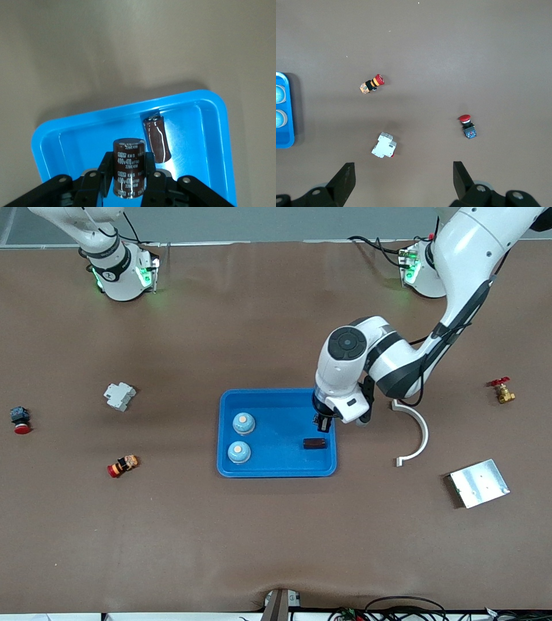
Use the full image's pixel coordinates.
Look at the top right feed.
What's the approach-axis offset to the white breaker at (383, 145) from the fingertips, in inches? Close to 15.4 in.
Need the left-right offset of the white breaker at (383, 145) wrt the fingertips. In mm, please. Looks like 91 mm left.
